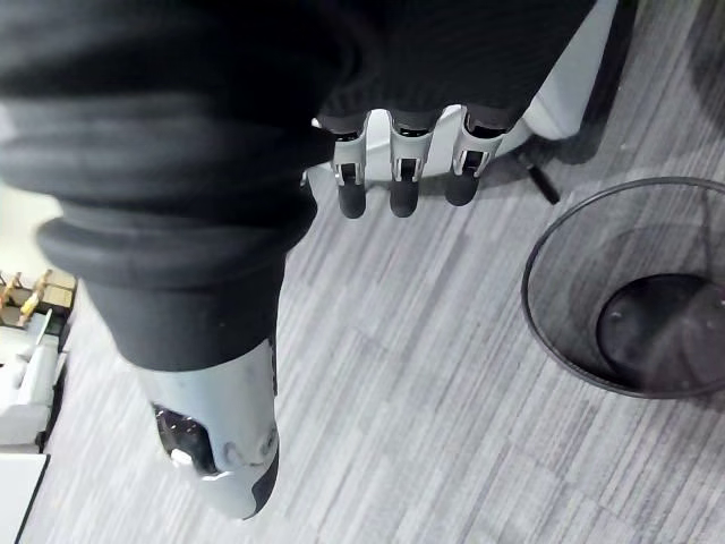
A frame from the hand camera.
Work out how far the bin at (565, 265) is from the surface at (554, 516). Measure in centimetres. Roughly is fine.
42 centimetres
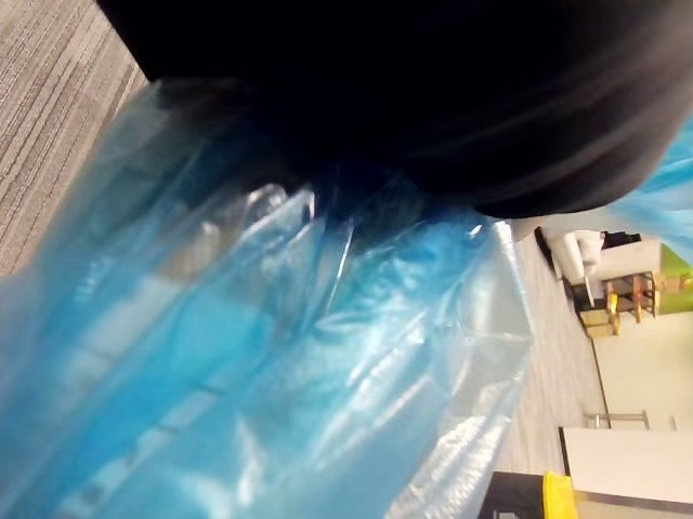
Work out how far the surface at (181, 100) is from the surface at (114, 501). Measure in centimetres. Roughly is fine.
11 centimetres
